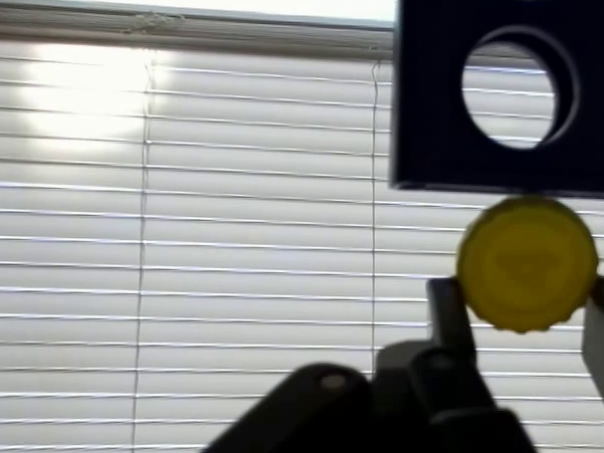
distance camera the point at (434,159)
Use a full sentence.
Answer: The distance from the camera to the point at (434,159) comes out to 0.15 m.
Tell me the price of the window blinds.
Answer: I can't tell the price of the window blinds from the photo.
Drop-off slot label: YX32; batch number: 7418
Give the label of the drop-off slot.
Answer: The drop-off slot label is YX32.
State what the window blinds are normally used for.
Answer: They are normally used to block or adjust the light coming through a window and to give privacy.
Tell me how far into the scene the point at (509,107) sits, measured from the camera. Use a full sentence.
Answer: The point at (509,107) has a depth from the camera of 0.63 m.
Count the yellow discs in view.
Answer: One yellow disc.
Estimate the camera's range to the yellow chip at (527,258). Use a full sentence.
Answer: In this image, the depth of the yellow chip at (527,258) is roughly 0.15 m.
